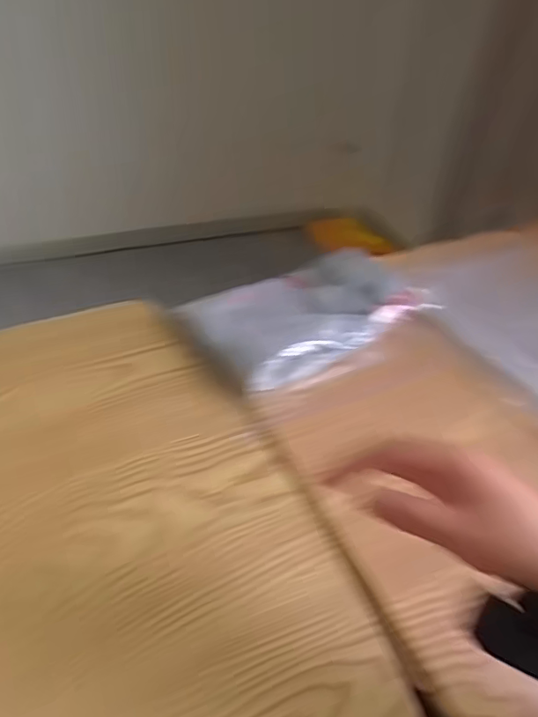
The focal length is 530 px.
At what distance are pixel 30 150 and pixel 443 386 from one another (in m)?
1.19

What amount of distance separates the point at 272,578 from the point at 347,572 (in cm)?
6.3

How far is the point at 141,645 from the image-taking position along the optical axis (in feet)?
1.29

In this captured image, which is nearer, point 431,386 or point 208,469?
point 208,469

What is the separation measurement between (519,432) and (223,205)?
0.94 meters

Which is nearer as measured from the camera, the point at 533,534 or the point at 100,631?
the point at 533,534

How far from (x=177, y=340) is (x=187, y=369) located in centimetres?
3.8

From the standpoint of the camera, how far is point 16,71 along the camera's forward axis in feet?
4.11

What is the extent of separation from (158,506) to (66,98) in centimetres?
117.4

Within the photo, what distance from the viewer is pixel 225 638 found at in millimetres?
397

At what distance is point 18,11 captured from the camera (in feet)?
3.93

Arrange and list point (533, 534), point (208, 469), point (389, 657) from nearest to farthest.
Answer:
1. point (533, 534)
2. point (389, 657)
3. point (208, 469)

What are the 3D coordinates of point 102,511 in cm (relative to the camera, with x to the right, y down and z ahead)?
(-14.4, 13.2, 46.5)

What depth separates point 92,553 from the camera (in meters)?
0.44

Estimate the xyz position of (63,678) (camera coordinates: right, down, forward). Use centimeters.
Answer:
(-14.4, 22.5, 37.8)

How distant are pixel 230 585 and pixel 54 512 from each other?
166 millimetres

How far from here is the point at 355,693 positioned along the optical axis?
380mm

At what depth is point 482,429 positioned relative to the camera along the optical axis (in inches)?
23.18

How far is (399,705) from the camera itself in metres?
0.38

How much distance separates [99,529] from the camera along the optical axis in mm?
455

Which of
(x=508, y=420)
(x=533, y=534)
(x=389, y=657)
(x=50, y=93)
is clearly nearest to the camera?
(x=533, y=534)

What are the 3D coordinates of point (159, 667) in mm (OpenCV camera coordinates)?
(-78, 220, 383)
